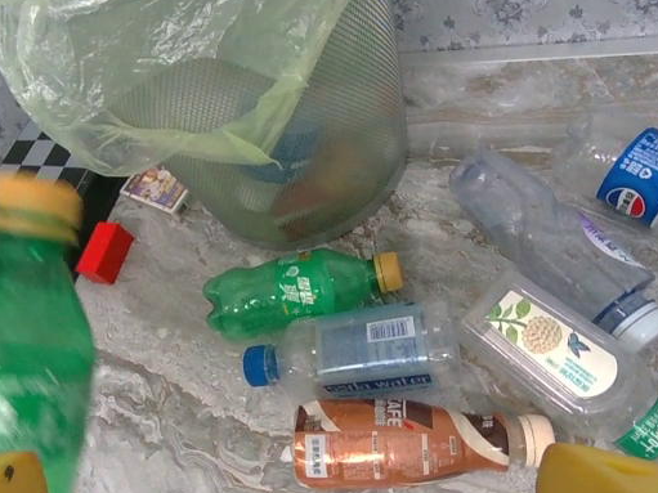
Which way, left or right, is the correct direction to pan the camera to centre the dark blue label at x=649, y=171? right
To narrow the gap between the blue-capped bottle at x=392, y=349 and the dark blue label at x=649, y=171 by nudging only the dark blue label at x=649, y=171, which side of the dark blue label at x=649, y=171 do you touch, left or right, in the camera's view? right
